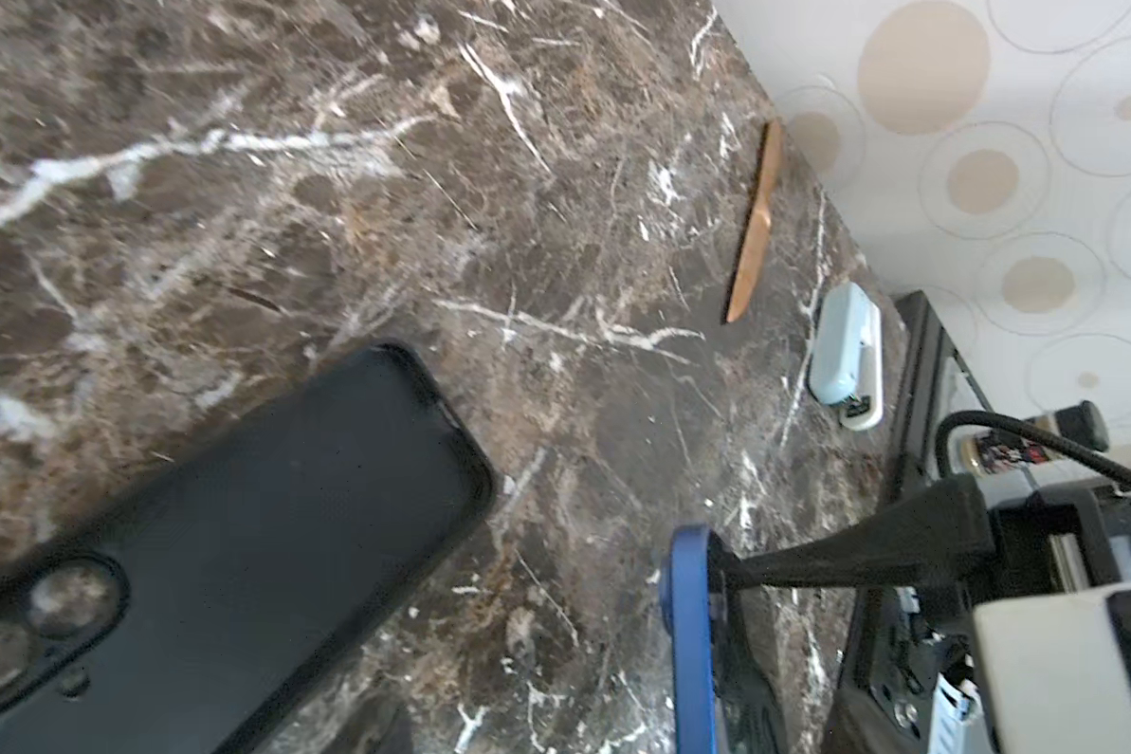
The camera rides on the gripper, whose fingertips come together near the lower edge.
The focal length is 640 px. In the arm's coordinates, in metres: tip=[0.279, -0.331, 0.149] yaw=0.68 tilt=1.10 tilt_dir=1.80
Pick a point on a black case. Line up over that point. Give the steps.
Black case: pixel (186, 631)
Where the gripper would land: (302, 718)
Offset right in the picture ≈ -0.036 m
Offset up in the picture ≈ 0.021 m
Picture right, in the arm's axes = (cos(yaw), sin(yaw)) = (cos(0.68), sin(0.68)) = (0.778, 0.629)
Picture up, in the arm's axes = (-sin(yaw), cos(yaw)) = (-0.629, 0.778)
Move = offset right × picture right + offset up × picture up = -0.036 × (0.778, 0.629) + 0.021 × (-0.629, 0.778) = (-0.041, -0.006) m
Goal = tip + move = (0.279, -0.331) + (-0.041, -0.006) = (0.238, -0.337) m
Distance to move = √((-0.041)² + (-0.006)²) = 0.041 m
Lined up before moving (within 0.02 m)? 0.041 ≥ 0.02, so no
